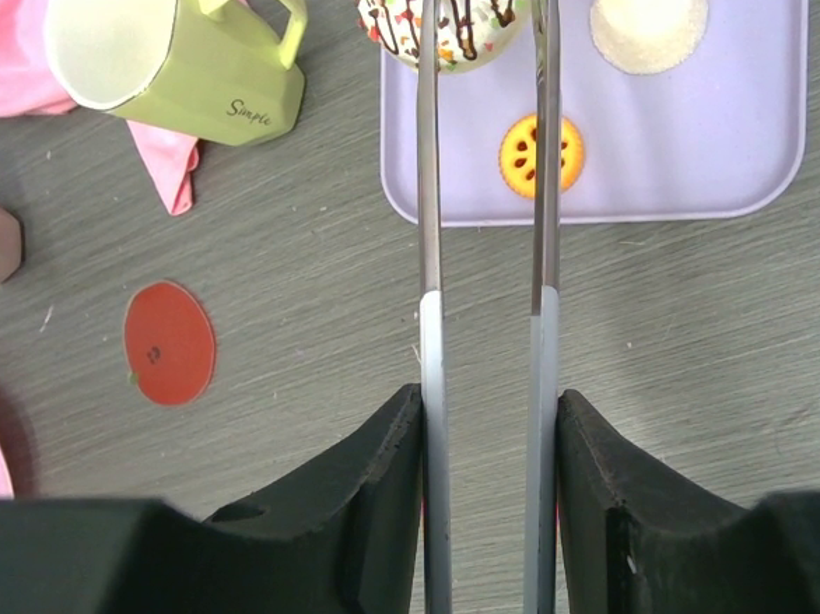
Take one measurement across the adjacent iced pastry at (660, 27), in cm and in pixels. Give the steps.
True span ≈ 5.5 cm
Opposite edges: (591, 27), (704, 27)
Span in the image = 704 - 591 = 113 px
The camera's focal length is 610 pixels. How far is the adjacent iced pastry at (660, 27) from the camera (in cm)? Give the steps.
Depth = focal length * true span / span in the image = 610 * 5.5 / 113 = 29.7 cm
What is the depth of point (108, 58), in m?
0.29
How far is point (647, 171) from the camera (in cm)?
31.1
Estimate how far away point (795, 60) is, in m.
0.28
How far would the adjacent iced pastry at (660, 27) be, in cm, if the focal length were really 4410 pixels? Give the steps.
Depth = focal length * true span / span in the image = 4410 * 5.5 / 113 = 214.6 cm
